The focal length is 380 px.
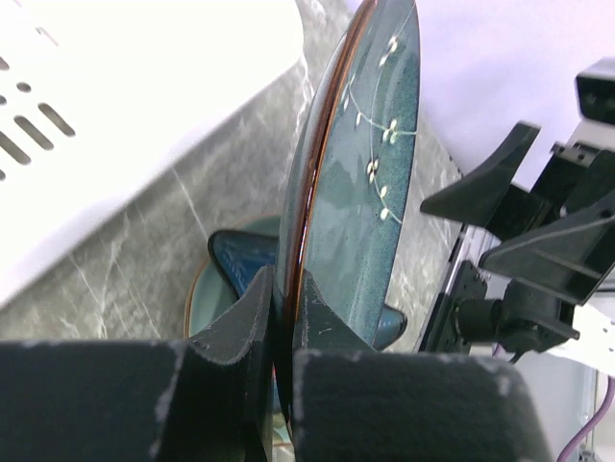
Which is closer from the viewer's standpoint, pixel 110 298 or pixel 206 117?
pixel 206 117

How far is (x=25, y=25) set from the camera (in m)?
0.271

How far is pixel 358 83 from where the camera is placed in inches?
6.22

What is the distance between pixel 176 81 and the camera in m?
0.318

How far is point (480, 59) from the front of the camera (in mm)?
562

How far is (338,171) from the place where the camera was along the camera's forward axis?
169 millimetres

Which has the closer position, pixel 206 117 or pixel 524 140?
pixel 206 117

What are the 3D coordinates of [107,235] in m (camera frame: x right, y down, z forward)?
(-0.160, 0.001, 0.301)

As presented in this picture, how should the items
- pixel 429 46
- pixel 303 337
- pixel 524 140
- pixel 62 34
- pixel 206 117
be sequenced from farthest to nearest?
pixel 429 46
pixel 524 140
pixel 62 34
pixel 206 117
pixel 303 337

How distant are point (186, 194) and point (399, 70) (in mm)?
226

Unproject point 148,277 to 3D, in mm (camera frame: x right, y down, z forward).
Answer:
(-132, 37, 314)

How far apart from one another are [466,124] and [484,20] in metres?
0.167

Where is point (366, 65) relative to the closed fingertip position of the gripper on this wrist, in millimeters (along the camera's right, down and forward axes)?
(31, -88, 9)

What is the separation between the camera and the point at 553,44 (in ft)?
1.660

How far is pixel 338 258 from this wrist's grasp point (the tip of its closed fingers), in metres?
0.042

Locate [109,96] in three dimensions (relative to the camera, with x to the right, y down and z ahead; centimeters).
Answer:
(-15.7, -10.9, 29.8)

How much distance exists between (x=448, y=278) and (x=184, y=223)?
1.354 ft

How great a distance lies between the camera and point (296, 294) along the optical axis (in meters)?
0.101

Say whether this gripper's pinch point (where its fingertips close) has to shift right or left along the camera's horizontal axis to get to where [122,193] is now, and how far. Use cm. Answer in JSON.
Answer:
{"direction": "left", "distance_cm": 7.0}

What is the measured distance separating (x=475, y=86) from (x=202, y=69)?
18.57 inches

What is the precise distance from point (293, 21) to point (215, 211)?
0.614ft

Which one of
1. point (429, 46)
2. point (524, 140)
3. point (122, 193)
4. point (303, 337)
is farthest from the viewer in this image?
point (429, 46)

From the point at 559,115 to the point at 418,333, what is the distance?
1.297ft

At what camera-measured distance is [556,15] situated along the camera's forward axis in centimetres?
48.3

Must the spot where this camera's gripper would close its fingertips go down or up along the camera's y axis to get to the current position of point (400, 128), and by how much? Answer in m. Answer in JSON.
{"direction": "up", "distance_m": 0.083}

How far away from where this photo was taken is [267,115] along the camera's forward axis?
424mm

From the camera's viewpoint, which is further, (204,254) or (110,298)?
(204,254)
